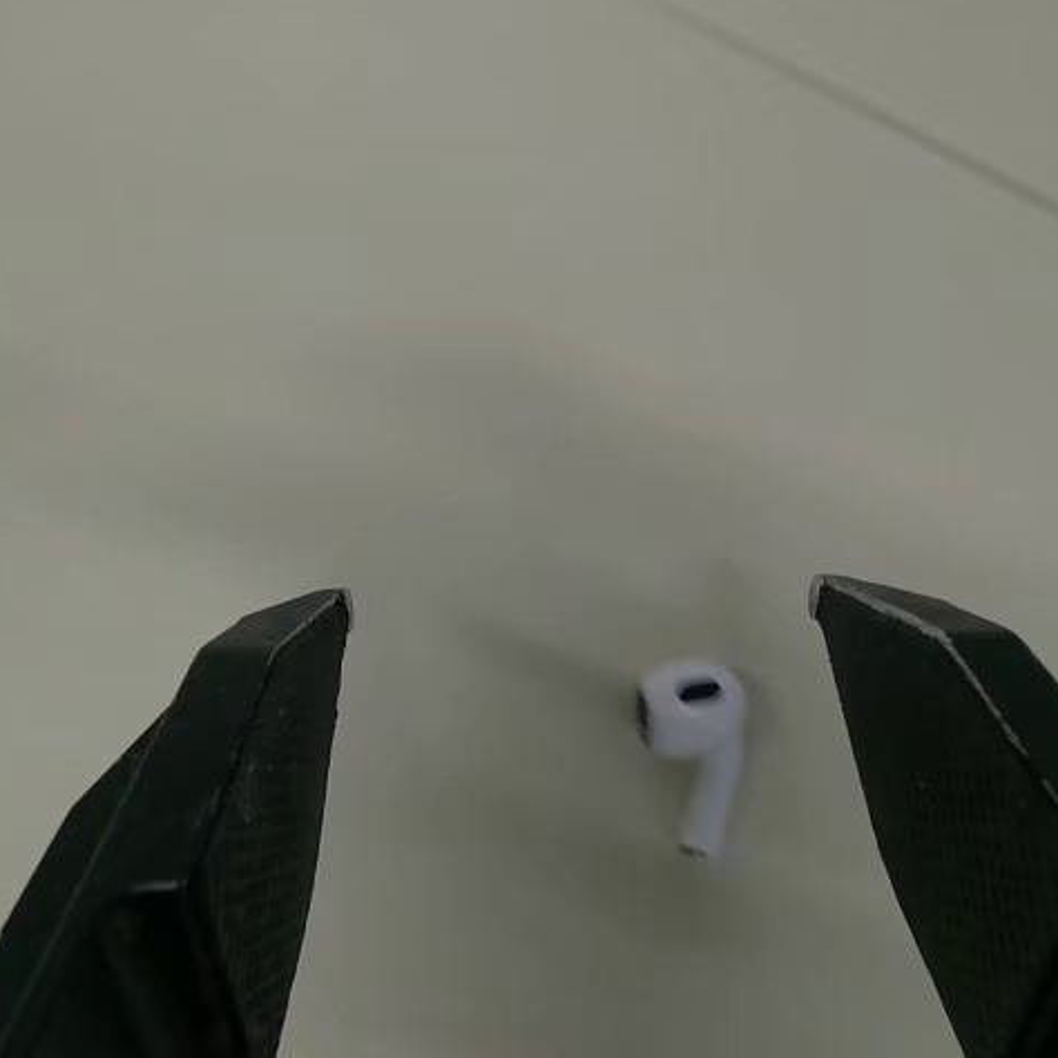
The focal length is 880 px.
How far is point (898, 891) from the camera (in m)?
0.082
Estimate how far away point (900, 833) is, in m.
0.081
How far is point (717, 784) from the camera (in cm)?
12.6
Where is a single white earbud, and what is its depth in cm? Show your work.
Location: (697, 735)
Edge pixels: (690, 661), (690, 855)
Apparent span = 855 - 661 = 194 px
Physical span ≈ 2.7 cm
Distance = focal length · physical span / apparent span = 880 · 2.7 / 194 = 12.2 cm
